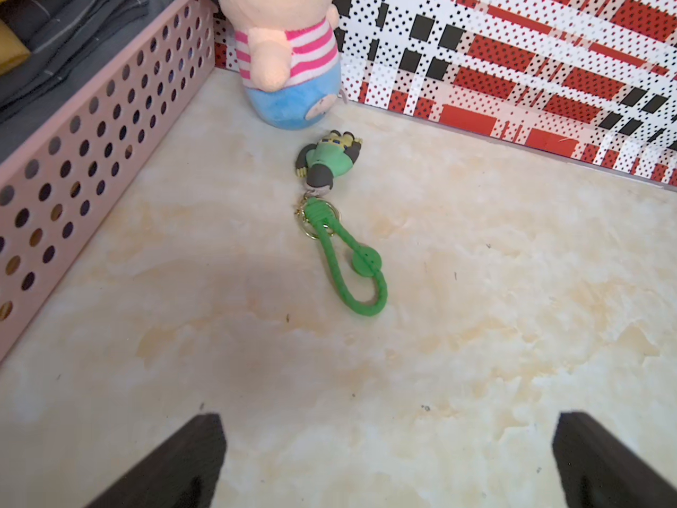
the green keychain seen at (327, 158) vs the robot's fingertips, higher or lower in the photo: higher
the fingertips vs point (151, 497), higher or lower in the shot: higher
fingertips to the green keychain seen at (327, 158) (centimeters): 21.4
